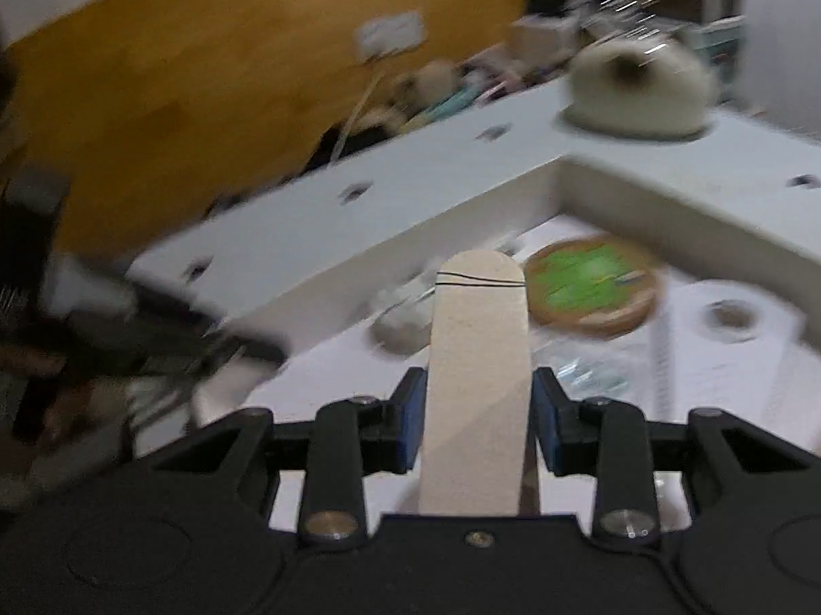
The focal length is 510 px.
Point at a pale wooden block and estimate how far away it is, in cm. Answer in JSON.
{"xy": [478, 459], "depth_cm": 11.3}
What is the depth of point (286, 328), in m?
0.307
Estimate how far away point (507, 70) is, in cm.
126.9
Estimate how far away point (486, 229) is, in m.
0.380
